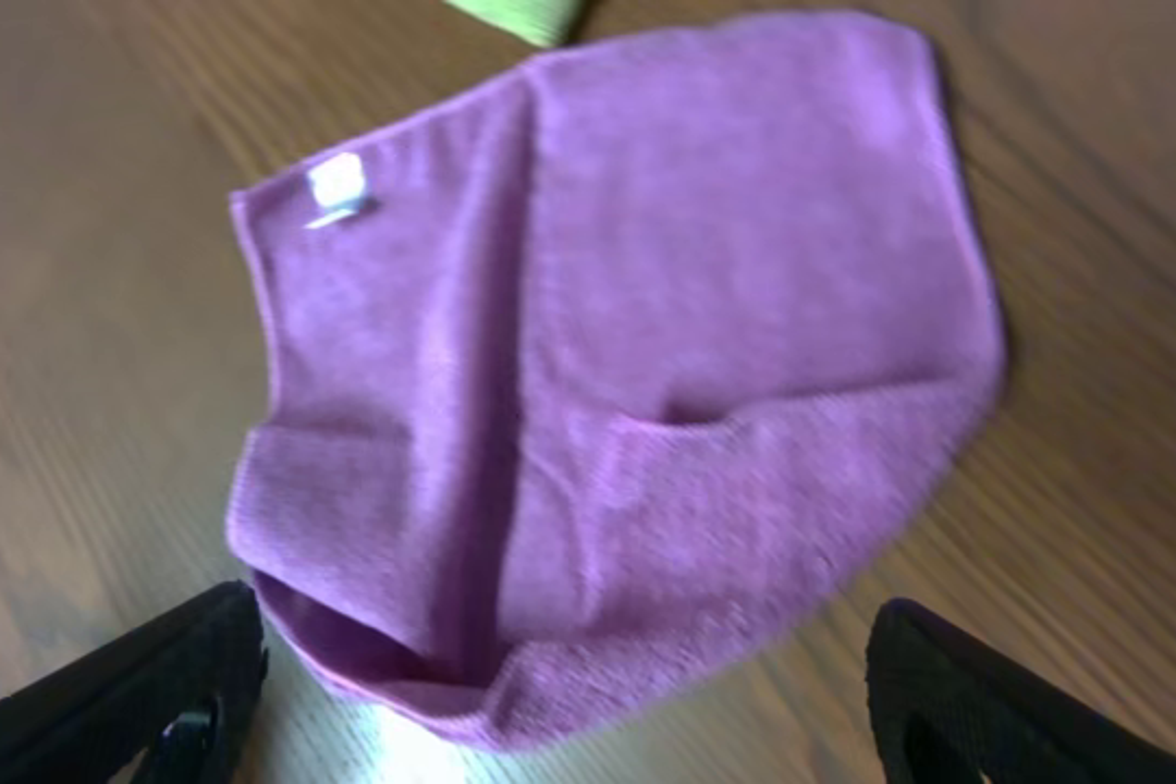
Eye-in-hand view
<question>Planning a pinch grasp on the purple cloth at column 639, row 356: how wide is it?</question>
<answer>0.273 meters, roughly.</answer>
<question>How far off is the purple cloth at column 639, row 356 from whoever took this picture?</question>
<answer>Maybe 0.269 meters.</answer>
